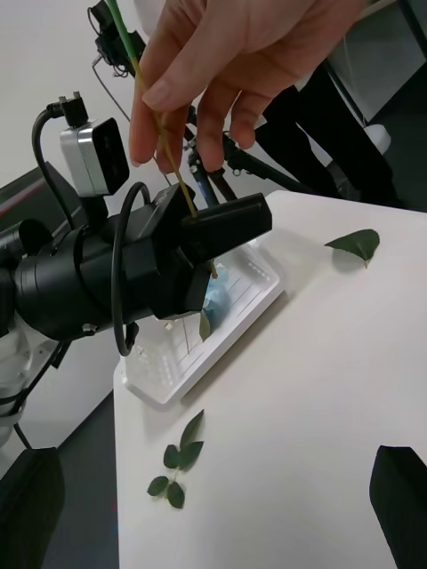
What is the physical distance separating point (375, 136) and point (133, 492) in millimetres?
2320

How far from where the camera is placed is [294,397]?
0.50 m

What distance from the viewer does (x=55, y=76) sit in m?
1.97

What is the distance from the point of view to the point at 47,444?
2858 mm

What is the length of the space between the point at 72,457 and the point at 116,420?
2.21m

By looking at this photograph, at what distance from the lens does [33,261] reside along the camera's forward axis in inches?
10.39

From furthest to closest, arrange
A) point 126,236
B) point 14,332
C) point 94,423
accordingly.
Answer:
point 94,423, point 14,332, point 126,236

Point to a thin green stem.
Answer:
(165, 148)

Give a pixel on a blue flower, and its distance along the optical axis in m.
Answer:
[219,297], 0.750 m

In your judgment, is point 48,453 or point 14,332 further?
point 14,332

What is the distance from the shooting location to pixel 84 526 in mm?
1993

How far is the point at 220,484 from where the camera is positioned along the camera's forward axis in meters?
0.50

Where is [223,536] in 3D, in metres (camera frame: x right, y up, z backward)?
(0.019, -0.322, -0.443)

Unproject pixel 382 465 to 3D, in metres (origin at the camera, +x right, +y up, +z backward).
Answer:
(0.045, -0.047, -0.090)

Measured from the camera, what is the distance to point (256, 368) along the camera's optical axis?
1.957 ft

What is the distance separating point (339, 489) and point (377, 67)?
8.992ft

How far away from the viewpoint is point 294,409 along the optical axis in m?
0.49

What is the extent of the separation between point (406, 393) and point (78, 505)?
95.46 inches

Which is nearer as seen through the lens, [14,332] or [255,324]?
[14,332]
